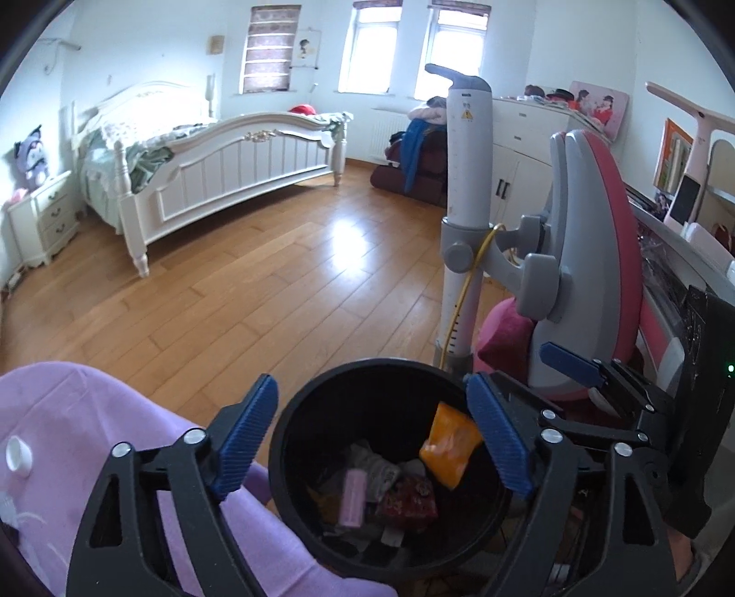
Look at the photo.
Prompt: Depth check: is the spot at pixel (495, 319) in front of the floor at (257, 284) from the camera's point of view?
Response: yes

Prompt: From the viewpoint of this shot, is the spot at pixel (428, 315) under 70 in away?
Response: yes

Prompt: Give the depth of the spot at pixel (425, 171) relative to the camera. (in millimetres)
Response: 2169 mm

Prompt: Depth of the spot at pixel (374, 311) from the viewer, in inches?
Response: 43.8 in

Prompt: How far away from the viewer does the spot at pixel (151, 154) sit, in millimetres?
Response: 887 mm

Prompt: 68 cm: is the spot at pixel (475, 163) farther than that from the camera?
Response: no

